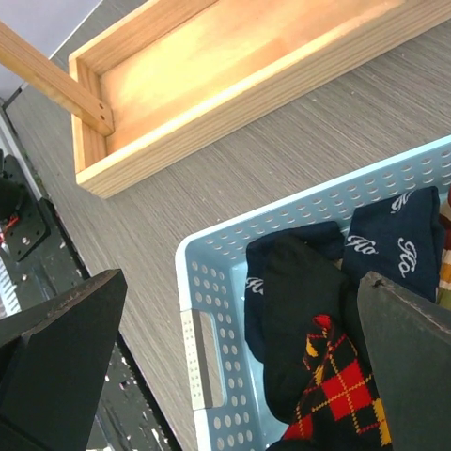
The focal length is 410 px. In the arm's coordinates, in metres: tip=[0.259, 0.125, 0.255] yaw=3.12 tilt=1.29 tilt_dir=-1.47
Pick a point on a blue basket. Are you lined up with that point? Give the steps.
Blue basket: at (238, 425)
Spot straight below the gripper: (335, 340)
Gap right in the image ≈ -0.092 m
Gap up in the image ≈ -0.061 m
Image right, in the arm's axes = (cos(yaw), sin(yaw)) = (cos(3.12), sin(3.12)) = (-1.000, 0.022)
Image up, in the arm's axes = (-sin(yaw), cos(yaw)) = (-0.022, -1.000)
Move = gap right · image right + gap up · image up = -0.092 · (-1.000, 0.022) + (-0.061) · (-0.022, -1.000) = (0.093, 0.059) m
New position = tip + move = (0.259, 0.125) + (0.093, 0.059) = (0.352, 0.184) m
Length of the move = √(0.093² + 0.059²) = 0.110 m
Lined up (within 0.02 m)? 0.110 ≥ 0.02, so no
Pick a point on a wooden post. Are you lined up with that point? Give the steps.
Wooden post: at (0, 37)
Spot straight below the gripper: (335, 340)
Gap right in the image ≈ -0.305 m
Gap up in the image ≈ 0.314 m
Image right, in the arm's axes = (cos(yaw), sin(yaw)) = (cos(3.12), sin(3.12)) = (-1.000, 0.022)
Image up, in the arm's axes = (-sin(yaw), cos(yaw)) = (-0.022, -1.000)
Move = gap right · image right + gap up · image up = -0.305 · (-1.000, 0.022) + 0.314 · (-0.022, -1.000) = (0.298, -0.321) m
New position = tip + move = (0.259, 0.125) + (0.298, -0.321) = (0.557, -0.196) m
Length of the move = √(0.298² + (-0.321)²) = 0.438 m
Lined up (within 0.02 m)? 0.438 ≥ 0.02, so no
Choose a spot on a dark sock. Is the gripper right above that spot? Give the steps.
Dark sock: at (396, 235)
Spot straight below the gripper: (335, 340)
Gap right in the image ≈ 0.053 m
Gap up in the image ≈ 0.081 m
Image right, in the arm's axes = (cos(yaw), sin(yaw)) = (cos(3.12), sin(3.12)) = (-1.000, 0.022)
Image up, in the arm's axes = (-sin(yaw), cos(yaw)) = (-0.022, -1.000)
Move = gap right · image right + gap up · image up = 0.053 · (-1.000, 0.022) + 0.081 · (-0.022, -1.000) = (-0.055, -0.080) m
New position = tip + move = (0.259, 0.125) + (-0.055, -0.080) = (0.204, 0.045) m
Length of the move = √((-0.055)² + (-0.080)²) = 0.097 m
Lined up (within 0.02 m)? 0.097 ≥ 0.02, so no
